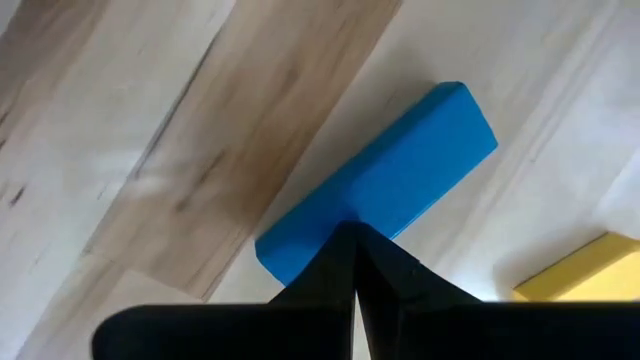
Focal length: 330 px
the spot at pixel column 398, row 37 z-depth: 10.8 centimetres.
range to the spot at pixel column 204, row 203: 10.5 centimetres.
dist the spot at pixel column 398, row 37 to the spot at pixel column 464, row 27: 2.5 centimetres.
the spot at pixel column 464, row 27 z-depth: 11.3 centimetres.
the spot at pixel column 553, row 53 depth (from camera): 12.4 centimetres.
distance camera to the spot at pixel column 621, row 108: 13.8 centimetres.
